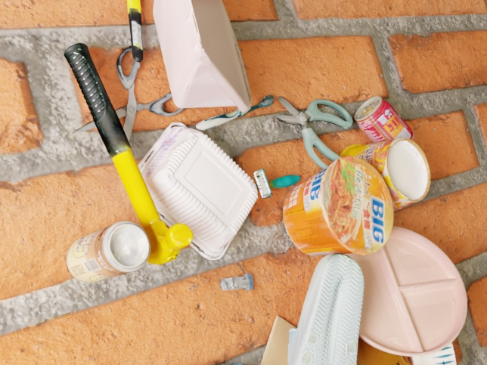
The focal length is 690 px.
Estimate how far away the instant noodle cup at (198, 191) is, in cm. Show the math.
Endpoints: (153, 144), (239, 230)
Physical size: about 16.8 cm
Size in the image = sqrt((239 - 153)^2 + (230 - 144)^2) = 122 px
Depth = focal length * physical size / size in the image = 690 * 16.8 / 122 = 95.0 cm
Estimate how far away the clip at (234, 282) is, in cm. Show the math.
Endpoints: (219, 282), (253, 282)
Physical size: about 4.8 cm
Size in the image = 253 - 219 = 34 px
Depth = focal length * physical size / size in the image = 690 * 4.8 / 34 = 97.4 cm
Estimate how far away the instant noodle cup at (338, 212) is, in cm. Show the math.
Endpoints: (282, 208), (393, 208)
Physical size: about 17.0 cm
Size in the image = 393 - 282 = 111 px
Depth = focal length * physical size / size in the image = 690 * 17.0 / 111 = 105.7 cm
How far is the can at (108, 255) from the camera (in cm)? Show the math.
Endpoints: (66, 263), (149, 239)
Physical size: about 10.1 cm
Size in the image = sqrt((149 - 66)^2 + (263 - 239)^2) = 86 px
Depth = focal length * physical size / size in the image = 690 * 10.1 / 86 = 81.0 cm
